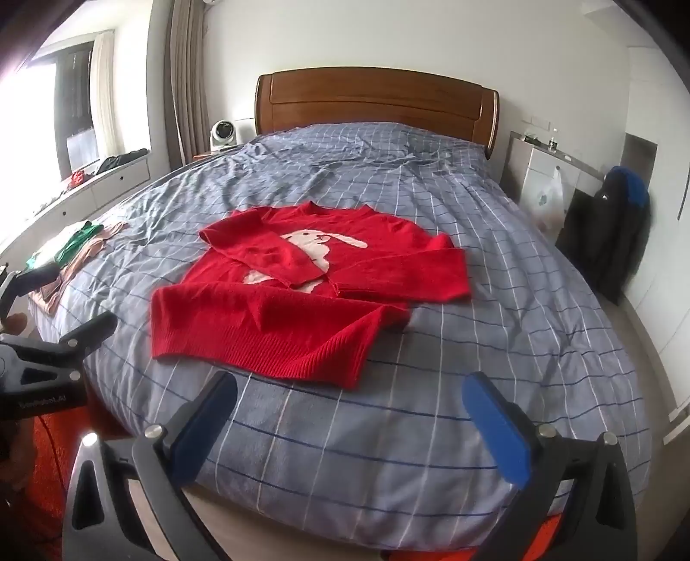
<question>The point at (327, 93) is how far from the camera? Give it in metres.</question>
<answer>Around 1.499 m.</answer>
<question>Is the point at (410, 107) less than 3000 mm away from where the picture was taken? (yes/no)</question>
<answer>yes</answer>
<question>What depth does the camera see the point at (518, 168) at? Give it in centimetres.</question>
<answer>Roughly 139.1 cm from the viewpoint.</answer>
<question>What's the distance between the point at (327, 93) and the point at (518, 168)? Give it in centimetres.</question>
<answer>Just about 144.5 cm.</answer>
